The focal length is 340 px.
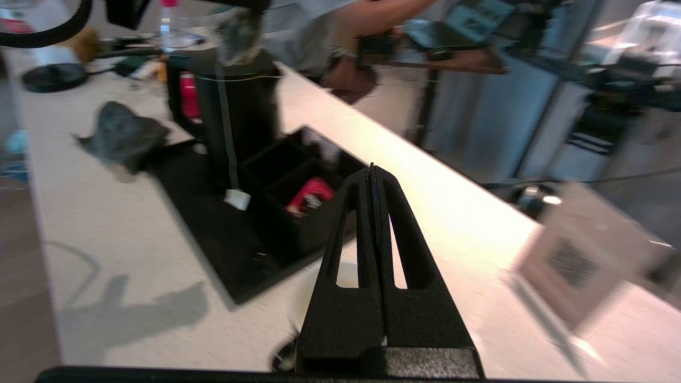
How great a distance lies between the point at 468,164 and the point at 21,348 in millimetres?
1964

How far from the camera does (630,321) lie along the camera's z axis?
0.402 metres

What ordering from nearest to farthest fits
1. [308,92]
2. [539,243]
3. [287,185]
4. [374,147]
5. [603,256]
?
[603,256], [539,243], [287,185], [374,147], [308,92]

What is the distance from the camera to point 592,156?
1170 millimetres

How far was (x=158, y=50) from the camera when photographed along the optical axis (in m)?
0.953

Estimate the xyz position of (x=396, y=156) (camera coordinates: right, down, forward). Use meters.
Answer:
(0.099, -0.069, 0.643)

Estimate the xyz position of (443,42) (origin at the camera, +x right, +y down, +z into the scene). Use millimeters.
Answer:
(386, -579, 1303)

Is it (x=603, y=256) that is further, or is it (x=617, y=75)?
(x=617, y=75)

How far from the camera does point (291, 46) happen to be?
1262mm

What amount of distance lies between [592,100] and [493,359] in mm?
1082

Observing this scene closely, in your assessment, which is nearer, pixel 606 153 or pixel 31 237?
pixel 606 153

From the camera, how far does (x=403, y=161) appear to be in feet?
2.073

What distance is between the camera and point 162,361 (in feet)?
1.145

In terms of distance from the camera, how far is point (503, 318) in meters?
0.398

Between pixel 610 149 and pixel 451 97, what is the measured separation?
0.852 metres

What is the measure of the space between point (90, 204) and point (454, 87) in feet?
5.488

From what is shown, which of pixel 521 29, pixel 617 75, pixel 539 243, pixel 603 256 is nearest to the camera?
pixel 603 256

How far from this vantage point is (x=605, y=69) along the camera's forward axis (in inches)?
39.48

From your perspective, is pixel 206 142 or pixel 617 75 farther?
pixel 617 75

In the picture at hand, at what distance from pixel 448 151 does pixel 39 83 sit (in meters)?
1.742

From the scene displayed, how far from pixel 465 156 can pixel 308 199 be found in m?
1.585

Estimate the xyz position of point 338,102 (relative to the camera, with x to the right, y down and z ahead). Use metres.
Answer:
(-0.011, -0.215, 0.807)

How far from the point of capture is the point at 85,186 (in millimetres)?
552
